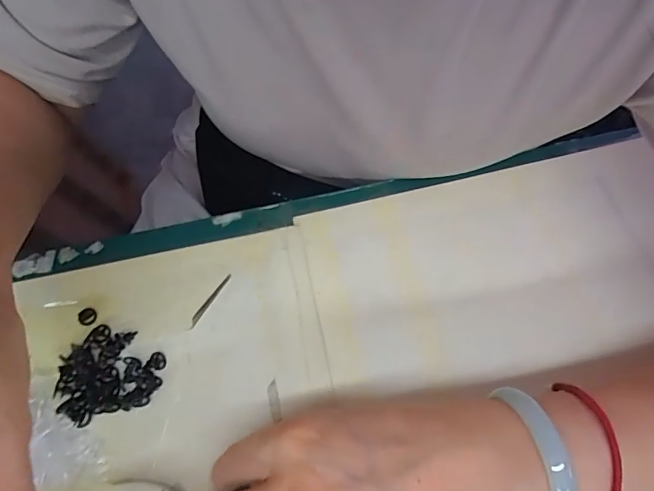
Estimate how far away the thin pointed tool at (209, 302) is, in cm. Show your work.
Edges: (229, 274), (189, 327)
Actual size parallel to the image plane ≈ 4.2 cm
Apparent size = √((229 - 189)² + (327 - 274)²) = 66 px
Focal length ≈ 460 px
Depth = focal length × actual size / apparent size = 460 × 4.2 / 66 = 29.3 cm
